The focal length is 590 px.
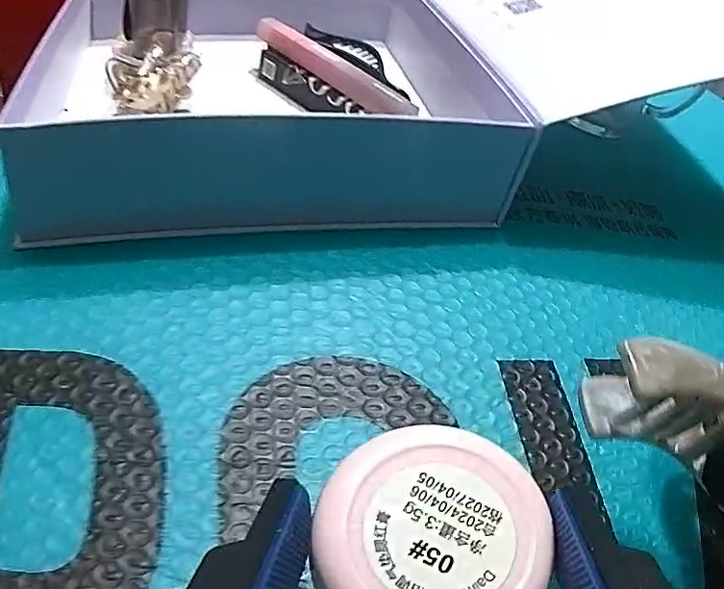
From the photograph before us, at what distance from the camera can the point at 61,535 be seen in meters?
0.14

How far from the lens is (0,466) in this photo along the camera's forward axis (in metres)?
0.15

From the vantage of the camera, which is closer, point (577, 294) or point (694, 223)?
point (577, 294)

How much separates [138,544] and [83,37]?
0.32 m

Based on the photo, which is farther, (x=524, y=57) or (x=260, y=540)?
(x=524, y=57)

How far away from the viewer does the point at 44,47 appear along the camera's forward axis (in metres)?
0.23

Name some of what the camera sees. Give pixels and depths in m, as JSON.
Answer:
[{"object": "open lilac box", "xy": [272, 191], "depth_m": 0.236}, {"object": "round pink compact", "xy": [431, 545], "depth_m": 0.101}]

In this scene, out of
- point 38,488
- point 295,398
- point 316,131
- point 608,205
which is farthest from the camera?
point 608,205

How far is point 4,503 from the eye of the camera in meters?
0.15

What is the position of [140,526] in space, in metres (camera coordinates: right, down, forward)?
(-0.065, 0.065, 0.152)

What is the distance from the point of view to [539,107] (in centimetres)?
24.9

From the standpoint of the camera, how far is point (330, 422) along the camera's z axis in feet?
0.62

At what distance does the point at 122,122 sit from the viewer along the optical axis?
0.20 m

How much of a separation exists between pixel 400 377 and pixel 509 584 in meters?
0.11

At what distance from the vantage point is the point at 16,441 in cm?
16.2

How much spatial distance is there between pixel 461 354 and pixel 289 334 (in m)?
0.07

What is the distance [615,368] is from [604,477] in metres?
0.06

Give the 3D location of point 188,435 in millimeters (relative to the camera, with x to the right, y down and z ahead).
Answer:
(-55, 43, 177)
